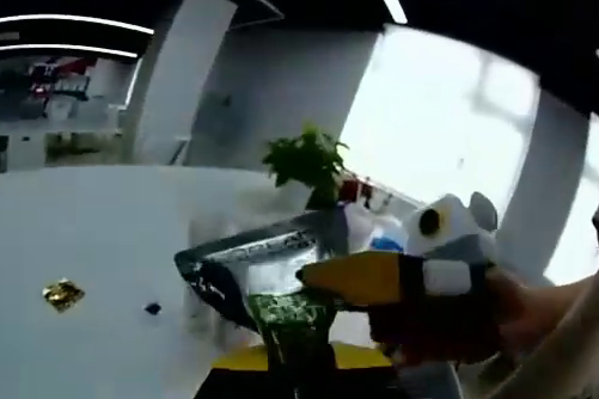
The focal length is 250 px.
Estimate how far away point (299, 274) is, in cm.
13.4
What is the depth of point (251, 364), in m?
0.092
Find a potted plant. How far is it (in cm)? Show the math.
Position in the image: (310, 163)
Opposite edges: (272, 140), (337, 182)
Span in the image = sqrt((337 - 272)^2 + (182 - 140)^2) = 77 px
Real span: about 33.7 cm
Depth = focal length * real span / span in the image = 250 * 33.7 / 77 = 109.4 cm
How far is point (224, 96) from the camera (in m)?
3.002
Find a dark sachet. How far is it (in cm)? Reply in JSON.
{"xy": [250, 265], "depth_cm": 13.9}
